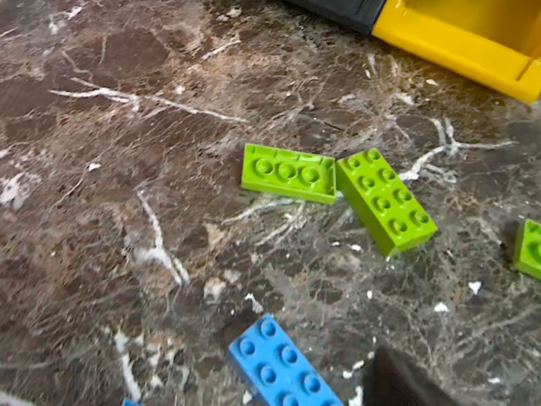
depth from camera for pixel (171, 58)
42.3 centimeters

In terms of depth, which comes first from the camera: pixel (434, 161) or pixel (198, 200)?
pixel (198, 200)

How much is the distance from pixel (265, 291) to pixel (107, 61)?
22.4 centimeters

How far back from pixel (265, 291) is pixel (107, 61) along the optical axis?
6.3 centimeters

